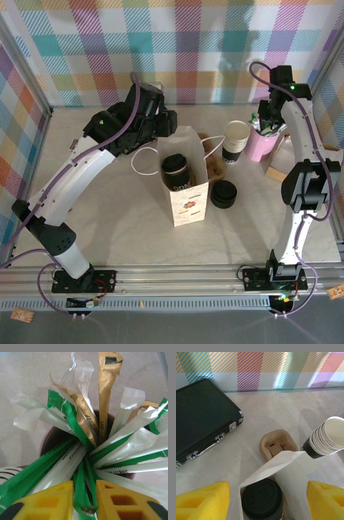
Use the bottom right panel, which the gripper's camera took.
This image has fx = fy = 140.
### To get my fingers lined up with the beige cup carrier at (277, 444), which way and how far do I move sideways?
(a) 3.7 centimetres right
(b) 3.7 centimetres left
a

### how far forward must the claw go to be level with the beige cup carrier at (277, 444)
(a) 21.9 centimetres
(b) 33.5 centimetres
b

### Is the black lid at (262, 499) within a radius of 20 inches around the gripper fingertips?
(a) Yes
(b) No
a

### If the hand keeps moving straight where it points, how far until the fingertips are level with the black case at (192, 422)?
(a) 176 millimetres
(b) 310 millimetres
b

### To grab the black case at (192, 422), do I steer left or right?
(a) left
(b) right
a

